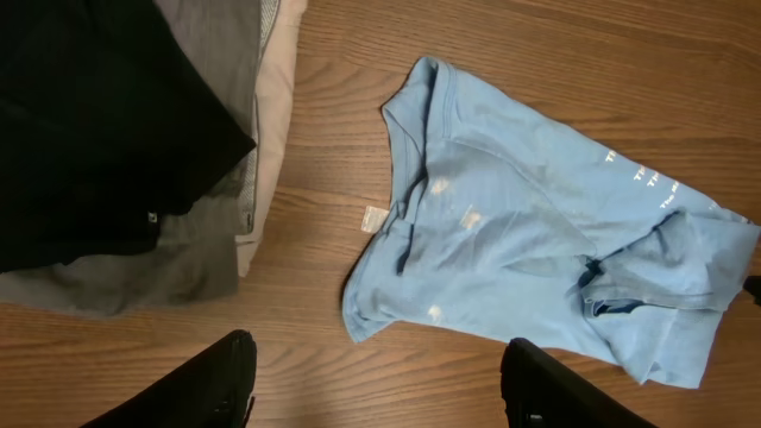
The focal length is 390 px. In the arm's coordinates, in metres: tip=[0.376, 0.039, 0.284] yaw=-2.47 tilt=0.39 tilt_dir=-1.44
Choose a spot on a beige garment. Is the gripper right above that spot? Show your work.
Beige garment: pixel (278, 60)
Going straight down, the gripper lands at: (320, 213)
Gap right in the image ≈ -0.034 m
Gap up in the image ≈ 0.136 m
Image right, in the arm's axes = (cos(yaw), sin(yaw)) = (cos(-2.47), sin(-2.47)) = (-0.783, -0.622)
Image up, in the arm's axes = (-sin(yaw), cos(yaw)) = (0.622, -0.783)
Move = gap right × image right + gap up × image up = -0.034 × (-0.783, -0.622) + 0.136 × (0.622, -0.783) = (0.111, -0.085) m
Target = tip + move = (0.376, 0.039) + (0.111, -0.085) = (0.487, -0.046) m
Distance to move = √(0.111² + (-0.085)²) = 0.140 m
Lined up (within 0.02 m)? 0.140 ≥ 0.02, so no
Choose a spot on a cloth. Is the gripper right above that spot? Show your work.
Cloth: pixel (545, 244)
Going straight down, the gripper lands at: (320, 213)
Gap right in the image ≈ 0.229 m
Gap up in the image ≈ -0.032 m
Image right, in the arm's axes = (cos(yaw), sin(yaw)) = (cos(-2.47), sin(-2.47)) = (-0.783, -0.622)
Image up, in the arm's axes = (-sin(yaw), cos(yaw)) = (0.622, -0.783)
Move = gap right × image right + gap up × image up = 0.229 × (-0.783, -0.622) + (-0.032) × (0.622, -0.783) = (-0.199, -0.117) m
Target = tip + move = (0.376, 0.039) + (-0.199, -0.117) = (0.177, -0.078) m
Distance to move = √((-0.199)² + (-0.117)²) = 0.231 m
Lined up (within 0.02 m)? 0.231 ≥ 0.02, so no
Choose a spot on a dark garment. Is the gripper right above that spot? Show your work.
Dark garment: pixel (123, 138)
Going straight down, the gripper lands at: (320, 213)
Gap right in the image ≈ -0.130 m
Gap up in the image ≈ 0.064 m
Image right, in the arm's axes = (cos(yaw), sin(yaw)) = (cos(-2.47), sin(-2.47)) = (-0.783, -0.622)
Image up, in the arm's axes = (-sin(yaw), cos(yaw)) = (0.622, -0.783)
Move = gap right × image right + gap up × image up = -0.130 × (-0.783, -0.622) + 0.064 × (0.622, -0.783) = (0.142, 0.031) m
Target = tip + move = (0.376, 0.039) + (0.142, 0.031) = (0.518, 0.070) m
Distance to move = √(0.142² + 0.031²) = 0.145 m
Lined up (within 0.02 m)? 0.145 ≥ 0.02, so no
